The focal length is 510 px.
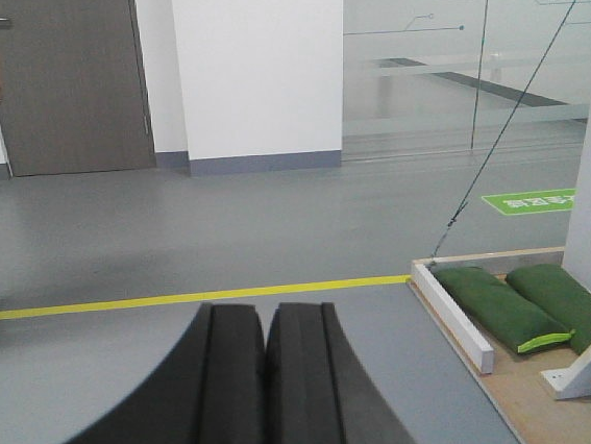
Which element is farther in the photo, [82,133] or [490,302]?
[82,133]

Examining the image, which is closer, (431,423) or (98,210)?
(431,423)

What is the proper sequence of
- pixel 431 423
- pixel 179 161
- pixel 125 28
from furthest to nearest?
pixel 179 161, pixel 125 28, pixel 431 423

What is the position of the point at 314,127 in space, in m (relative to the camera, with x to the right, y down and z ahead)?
(0.113, -0.575, 3.127)

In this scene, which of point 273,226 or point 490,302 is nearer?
point 490,302

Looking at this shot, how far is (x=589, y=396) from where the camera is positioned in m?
1.36

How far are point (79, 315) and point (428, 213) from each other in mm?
1611

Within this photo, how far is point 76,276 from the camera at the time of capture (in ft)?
6.62

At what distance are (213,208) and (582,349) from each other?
172.2 centimetres

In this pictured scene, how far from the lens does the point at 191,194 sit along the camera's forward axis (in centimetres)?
284.7

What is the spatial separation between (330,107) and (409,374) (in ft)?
6.50

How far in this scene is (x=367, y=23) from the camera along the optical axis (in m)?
3.05

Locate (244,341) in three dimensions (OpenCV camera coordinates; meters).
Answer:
(-0.010, 0.024, 0.105)

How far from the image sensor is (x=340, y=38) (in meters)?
2.94

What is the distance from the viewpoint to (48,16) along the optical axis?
9.486ft

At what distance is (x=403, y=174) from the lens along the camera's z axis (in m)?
3.05

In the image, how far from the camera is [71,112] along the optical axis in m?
3.11

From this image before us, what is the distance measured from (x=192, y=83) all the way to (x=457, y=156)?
1.71 m

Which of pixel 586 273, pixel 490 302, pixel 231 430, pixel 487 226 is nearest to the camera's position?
pixel 231 430

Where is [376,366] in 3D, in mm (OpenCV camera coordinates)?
(228, 408, 1487)

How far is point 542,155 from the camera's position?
10.741ft

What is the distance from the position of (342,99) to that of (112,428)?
322.7cm

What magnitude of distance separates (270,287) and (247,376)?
5.985 feet
